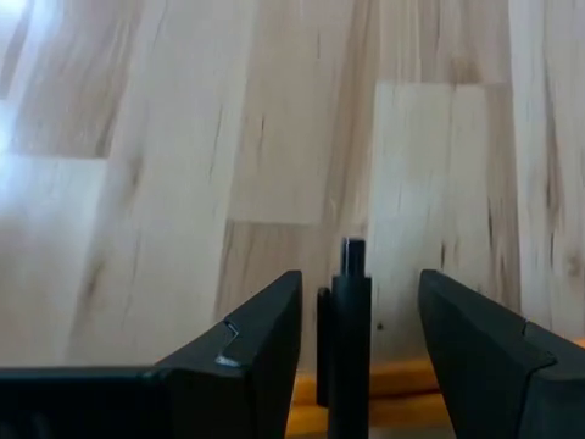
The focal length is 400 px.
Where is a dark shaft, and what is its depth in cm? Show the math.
Location: (349, 342)
Opposite edges: (316, 338), (369, 338)
Size in pixels = 369 − 316 = 53 px
Real size ≈ 1.3 cm
Depth = focal length × real size / size in pixels = 400 × 1.3 / 53 = 9.8 cm
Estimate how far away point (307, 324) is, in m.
0.114
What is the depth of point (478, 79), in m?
0.129
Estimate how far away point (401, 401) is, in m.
0.101
